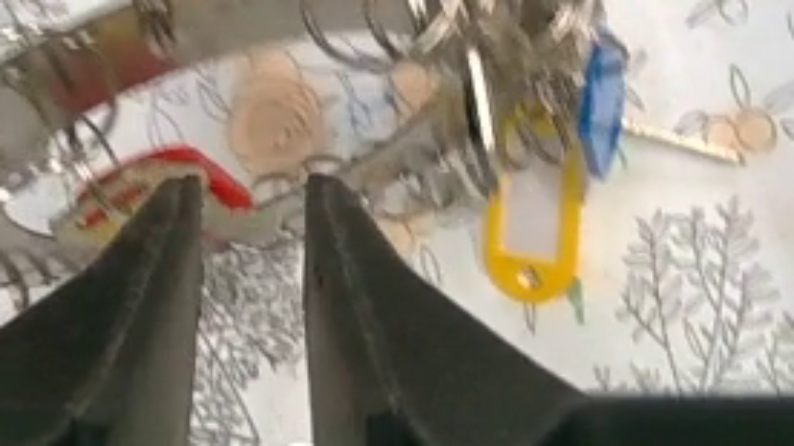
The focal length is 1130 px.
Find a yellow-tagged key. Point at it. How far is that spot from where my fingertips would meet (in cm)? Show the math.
Where the fingertips would meet: pixel (249, 204), depth ≈ 14.9 cm
Yellow-tagged key: pixel (530, 225), depth ≈ 27.6 cm
Forward = object depth - fingertip depth = 27.6 - 14.9 = 12.7 cm
Right of the fingertips ≈ 6.7 cm
Down from the fingertips ≈ 2.2 cm
Distance = sqrt(forward^2 + right^2 + down^2) = sqrt(12.7^2 + 6.7^2 + 2.2^2) = 14.5 cm
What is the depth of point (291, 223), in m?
0.284
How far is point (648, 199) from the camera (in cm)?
27.0
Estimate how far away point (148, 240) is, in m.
0.116
